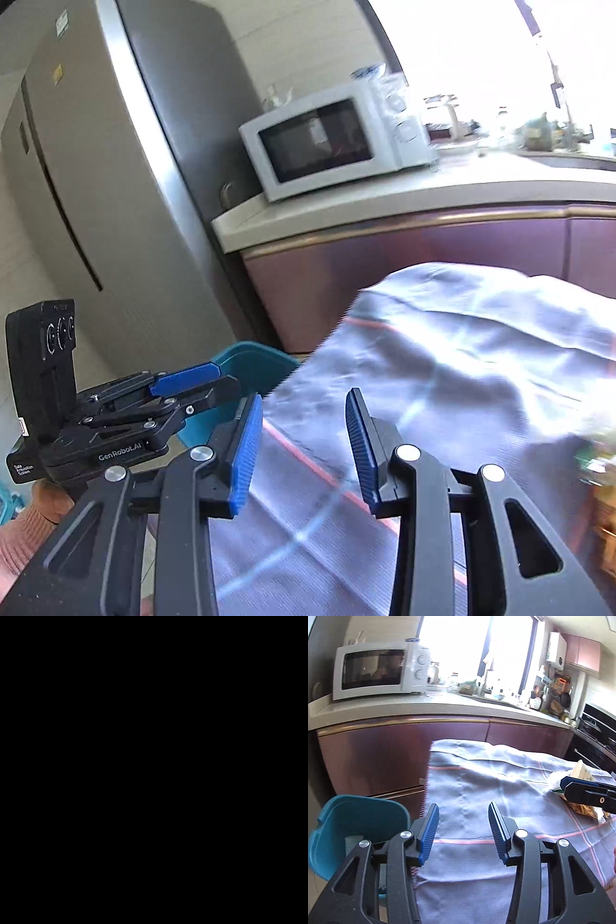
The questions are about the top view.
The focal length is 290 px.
From the viewpoint of this photo, pixel 284,371 is 42.9 cm away.
Of the tall grey fridge located at 111,190 and pixel 220,387, the more distant from the viewpoint is the tall grey fridge located at 111,190.
Pixel 316,88 is at a depth of 83.4 cm.
